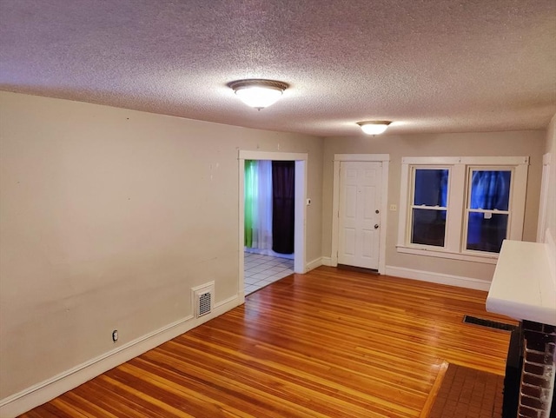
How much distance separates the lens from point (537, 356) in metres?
1.89

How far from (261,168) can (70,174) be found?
486cm

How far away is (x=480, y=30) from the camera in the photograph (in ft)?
4.45

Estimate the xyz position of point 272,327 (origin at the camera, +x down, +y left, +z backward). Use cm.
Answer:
(134, 6, -432)

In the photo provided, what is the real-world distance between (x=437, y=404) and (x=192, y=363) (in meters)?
2.07

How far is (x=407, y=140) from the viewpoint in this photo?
596 cm

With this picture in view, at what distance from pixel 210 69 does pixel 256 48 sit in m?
0.45

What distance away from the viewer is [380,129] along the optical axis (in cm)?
431

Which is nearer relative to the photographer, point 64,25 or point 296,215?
point 64,25

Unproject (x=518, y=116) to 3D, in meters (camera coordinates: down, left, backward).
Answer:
(-0.88, -2.29, -3.65)

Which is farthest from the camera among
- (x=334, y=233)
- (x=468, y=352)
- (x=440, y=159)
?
(x=334, y=233)

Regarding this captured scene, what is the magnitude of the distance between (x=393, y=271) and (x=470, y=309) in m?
1.58

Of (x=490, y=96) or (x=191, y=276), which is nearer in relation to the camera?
(x=490, y=96)

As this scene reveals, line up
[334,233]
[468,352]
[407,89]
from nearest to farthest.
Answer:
[407,89]
[468,352]
[334,233]

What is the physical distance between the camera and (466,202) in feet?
18.6

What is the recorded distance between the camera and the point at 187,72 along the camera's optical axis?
2.03 meters

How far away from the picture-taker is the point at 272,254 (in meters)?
7.78

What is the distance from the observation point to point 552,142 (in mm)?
3221

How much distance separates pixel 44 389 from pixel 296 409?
6.30 feet

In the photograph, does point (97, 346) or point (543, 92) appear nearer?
point (543, 92)

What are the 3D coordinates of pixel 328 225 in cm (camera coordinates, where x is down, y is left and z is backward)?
(30, -91, -686)

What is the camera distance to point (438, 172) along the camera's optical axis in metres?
5.91

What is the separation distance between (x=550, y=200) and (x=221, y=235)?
3319 millimetres
